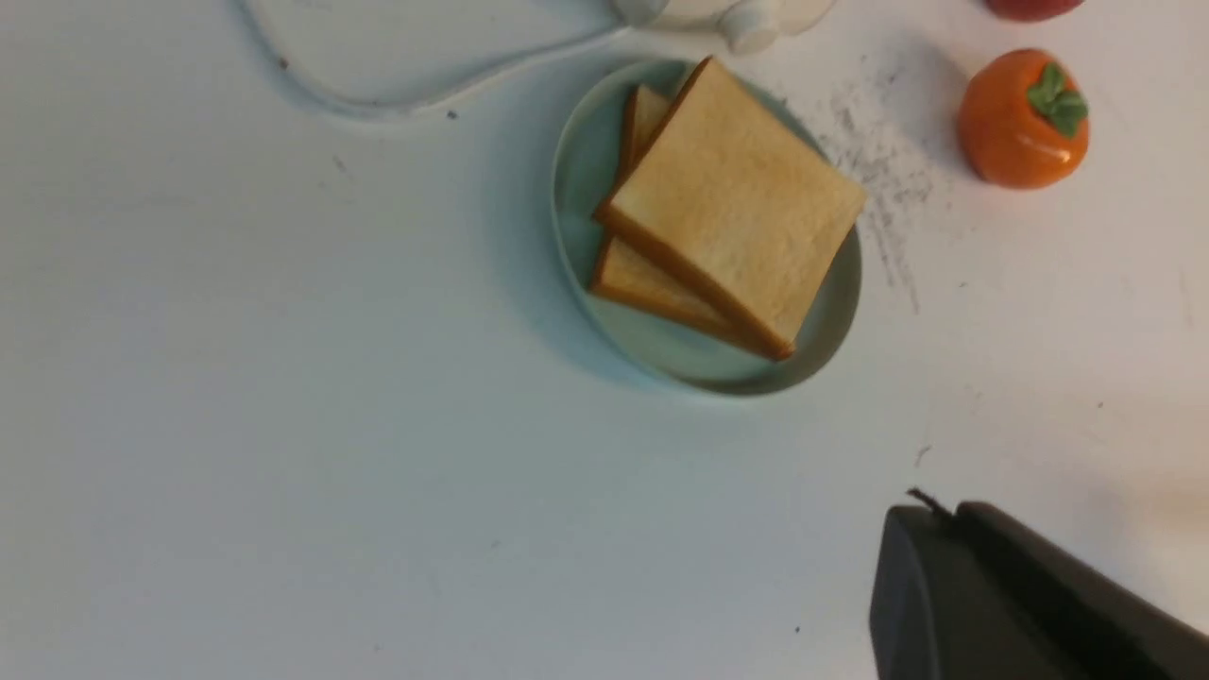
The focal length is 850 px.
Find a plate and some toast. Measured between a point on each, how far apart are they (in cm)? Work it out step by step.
Plate: at (677, 355), depth ≈ 42.3 cm
Toast: at (732, 206), depth ≈ 42.3 cm
Offset in the image plane ≈ 7.9 cm
Depth offset = 42.3 − 42.3 = 0.0 cm
Total distance = √(offset in the image plane² + depth offset²) = √(7.9² + 0.0²) = 7.9 cm
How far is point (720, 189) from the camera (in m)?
0.422
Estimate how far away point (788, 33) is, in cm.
53.0
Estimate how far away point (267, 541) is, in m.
0.321
